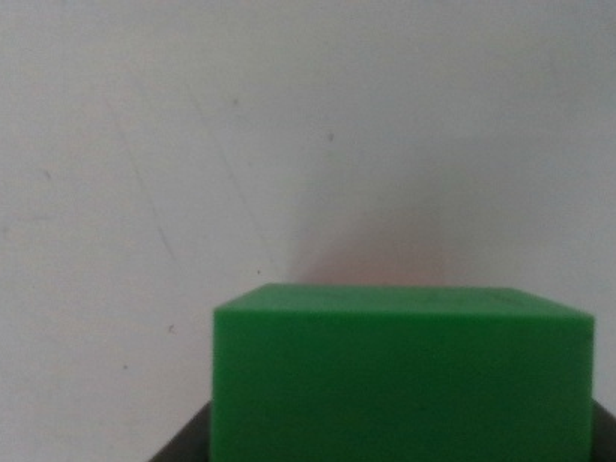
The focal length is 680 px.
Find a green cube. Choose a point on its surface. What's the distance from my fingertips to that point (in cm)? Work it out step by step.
Where the fingertips would meet: at (398, 436), depth ~ 11.9 cm
Green cube: at (402, 405), depth ~ 9.3 cm
Forward = object depth - fingertip depth = 9.3 - 11.9 = -2.6 cm
Right of the fingertips ~ 0.0 cm
Down from the fingertips ~ -1.0 cm
Total distance = sqrt(forward**2 + right**2 + down**2) = sqrt((-2.6)**2 + 0.0**2 + (-1.0)**2) = 2.8 cm
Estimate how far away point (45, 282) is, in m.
0.193
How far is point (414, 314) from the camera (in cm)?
9.4
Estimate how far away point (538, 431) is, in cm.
9.6
